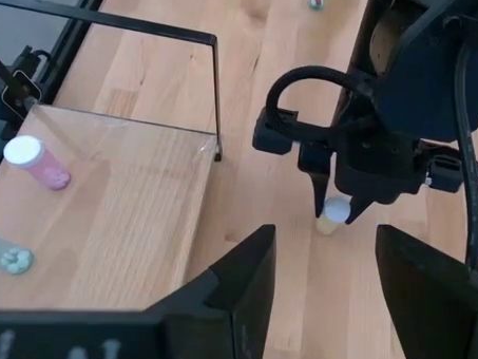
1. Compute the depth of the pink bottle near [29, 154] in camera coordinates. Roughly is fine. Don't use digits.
twenty-seven centimetres
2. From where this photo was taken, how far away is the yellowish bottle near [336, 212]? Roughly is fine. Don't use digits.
thirty-four centimetres
